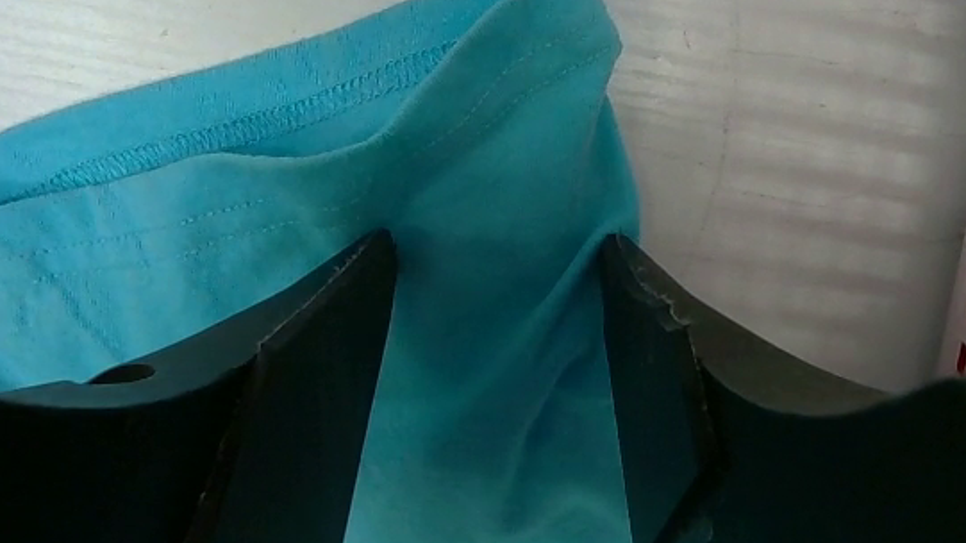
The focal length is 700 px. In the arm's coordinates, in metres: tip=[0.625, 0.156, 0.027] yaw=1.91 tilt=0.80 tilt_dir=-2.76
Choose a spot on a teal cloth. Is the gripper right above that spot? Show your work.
Teal cloth: pixel (129, 217)
Going straight down, the gripper lands at: (495, 250)
Gap right in the image ≈ -0.078 m
Gap up in the image ≈ 0.006 m
Image right, in the arm's axes = (cos(yaw), sin(yaw)) = (cos(1.91), sin(1.91)) = (-0.333, 0.943)
Image up, in the arm's axes = (-sin(yaw), cos(yaw)) = (-0.943, -0.333)
Move = gap right * image right + gap up * image up = -0.078 * (-0.333, 0.943) + 0.006 * (-0.943, -0.333) = (0.020, -0.076) m
Goal = tip + move = (0.625, 0.156) + (0.020, -0.076) = (0.645, 0.080) m
Length of the move = sqrt(0.020^2 + (-0.076)^2) = 0.079 m
Lined up (within 0.02 m)? 0.079 >= 0.02, so no
